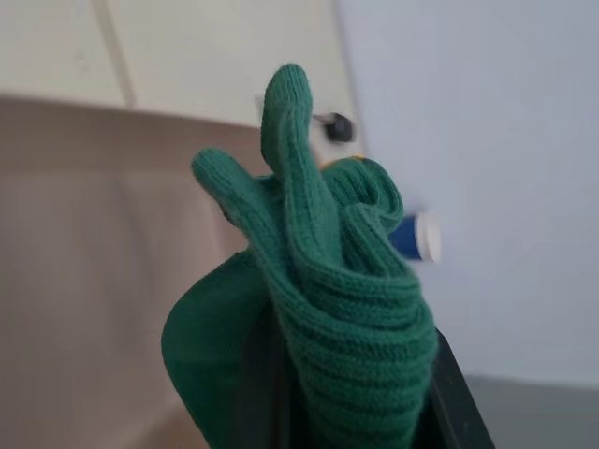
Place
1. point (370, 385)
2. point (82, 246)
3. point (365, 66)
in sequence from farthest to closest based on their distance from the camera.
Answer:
1. point (365, 66)
2. point (82, 246)
3. point (370, 385)

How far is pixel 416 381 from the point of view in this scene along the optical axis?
5.4cm

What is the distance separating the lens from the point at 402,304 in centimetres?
5.6

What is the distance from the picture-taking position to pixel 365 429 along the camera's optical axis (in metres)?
0.05

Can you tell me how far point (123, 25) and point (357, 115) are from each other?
0.40 m

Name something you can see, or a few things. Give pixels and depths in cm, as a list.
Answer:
- bunched dark green socks (318, 282): 5.6 cm

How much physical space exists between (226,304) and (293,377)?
0.04 m

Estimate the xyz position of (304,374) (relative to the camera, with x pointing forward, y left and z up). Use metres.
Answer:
(0.057, -0.001, -0.024)

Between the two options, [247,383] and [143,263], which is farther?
[143,263]

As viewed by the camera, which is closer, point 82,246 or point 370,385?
point 370,385

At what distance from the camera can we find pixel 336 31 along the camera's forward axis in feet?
1.72

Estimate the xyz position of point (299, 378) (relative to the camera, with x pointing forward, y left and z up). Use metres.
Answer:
(0.060, 0.000, -0.026)

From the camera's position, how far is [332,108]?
495 mm

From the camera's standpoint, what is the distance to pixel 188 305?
0.346ft

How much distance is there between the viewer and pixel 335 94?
0.50 meters

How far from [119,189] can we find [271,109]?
162 mm

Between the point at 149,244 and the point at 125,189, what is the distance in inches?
1.40

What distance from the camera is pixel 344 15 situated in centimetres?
52.9
